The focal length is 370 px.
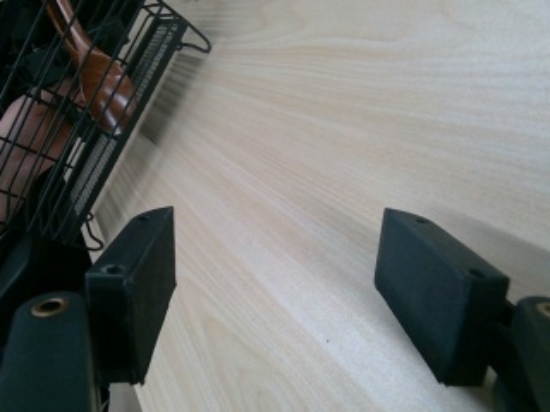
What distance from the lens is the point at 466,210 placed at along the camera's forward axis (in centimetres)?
12.3

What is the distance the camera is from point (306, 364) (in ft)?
0.468

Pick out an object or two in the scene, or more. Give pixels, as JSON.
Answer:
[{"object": "basket", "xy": [48, 110]}]

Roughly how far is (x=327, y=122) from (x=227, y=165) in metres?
0.072

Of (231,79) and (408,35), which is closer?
(408,35)

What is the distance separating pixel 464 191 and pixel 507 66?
0.044 metres

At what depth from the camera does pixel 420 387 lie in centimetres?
11.5

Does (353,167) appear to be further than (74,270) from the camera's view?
No

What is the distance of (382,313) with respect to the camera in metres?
0.130

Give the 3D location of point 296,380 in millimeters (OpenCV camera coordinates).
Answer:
(8, 67, 144)

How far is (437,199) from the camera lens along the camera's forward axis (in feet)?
0.429

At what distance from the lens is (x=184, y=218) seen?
23.9 cm

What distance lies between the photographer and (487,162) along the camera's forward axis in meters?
0.124

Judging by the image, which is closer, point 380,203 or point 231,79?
point 380,203

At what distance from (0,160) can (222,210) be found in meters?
0.318

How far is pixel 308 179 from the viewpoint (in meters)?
0.175

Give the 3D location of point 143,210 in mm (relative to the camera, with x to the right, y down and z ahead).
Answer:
(-103, 3, 286)

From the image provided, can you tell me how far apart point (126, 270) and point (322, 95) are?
14.7 centimetres
